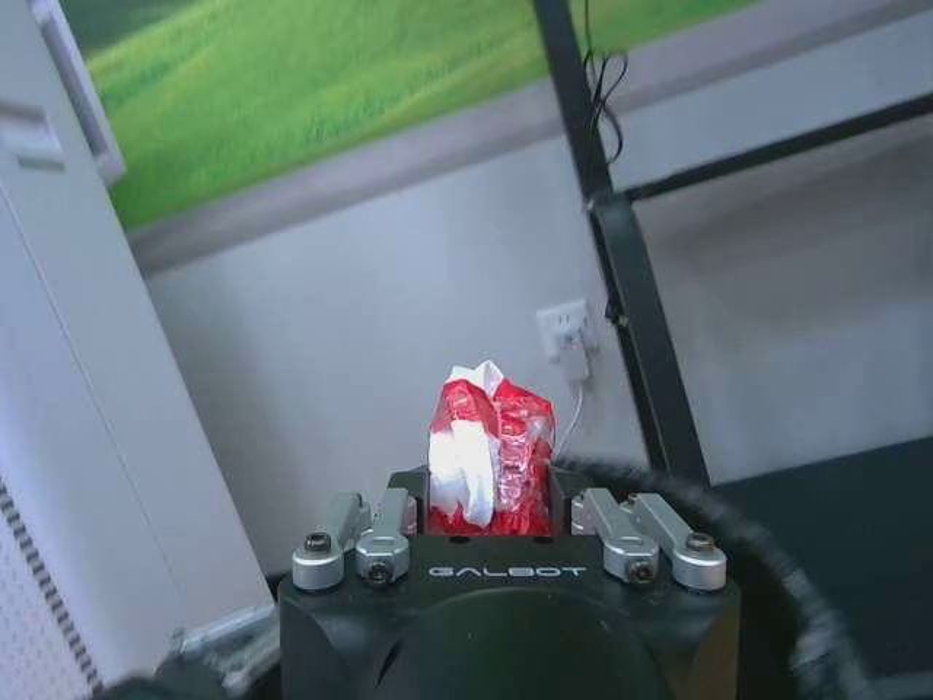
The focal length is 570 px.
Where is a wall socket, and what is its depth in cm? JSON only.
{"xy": [561, 320], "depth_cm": 92.9}
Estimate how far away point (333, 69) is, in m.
0.89
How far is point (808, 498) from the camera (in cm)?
82.1
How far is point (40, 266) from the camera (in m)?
0.60
